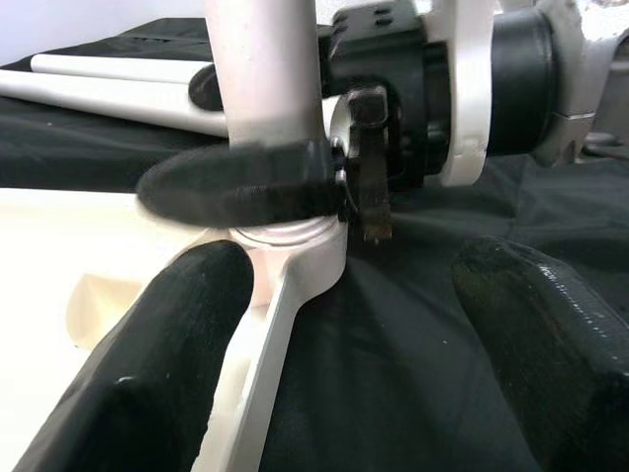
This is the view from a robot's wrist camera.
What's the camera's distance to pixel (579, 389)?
5.8 centimetres
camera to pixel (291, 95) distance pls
13.7 centimetres
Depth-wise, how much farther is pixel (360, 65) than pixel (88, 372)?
6.5 centimetres
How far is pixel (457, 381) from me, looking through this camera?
16.2 centimetres
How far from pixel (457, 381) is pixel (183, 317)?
13.3 centimetres
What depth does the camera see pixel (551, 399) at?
6.3 centimetres
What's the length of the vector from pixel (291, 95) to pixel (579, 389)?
11.6 centimetres
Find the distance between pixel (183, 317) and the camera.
6.6 centimetres
